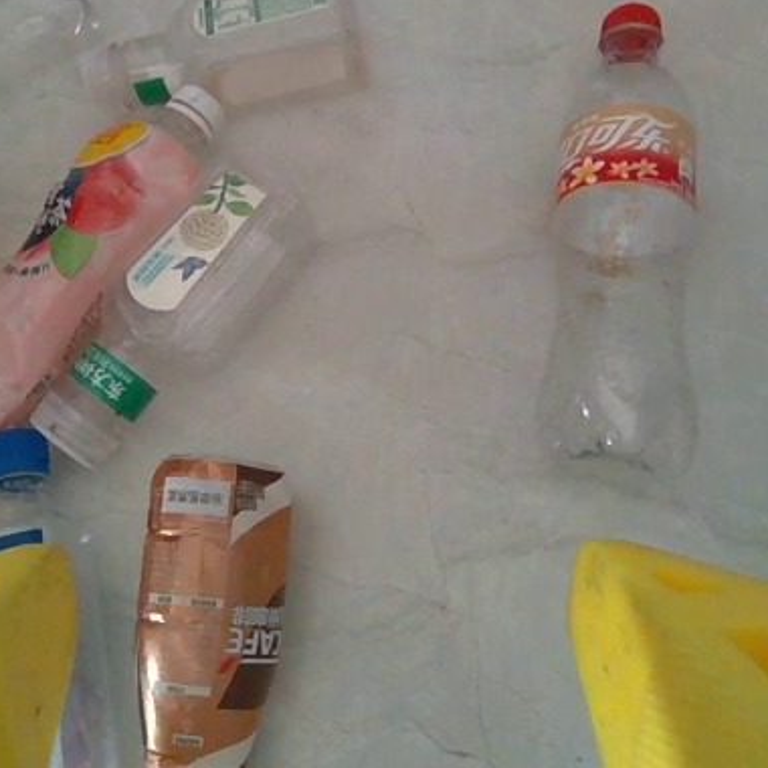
* **gripper opening for the loose bottles:** 2.5 inches
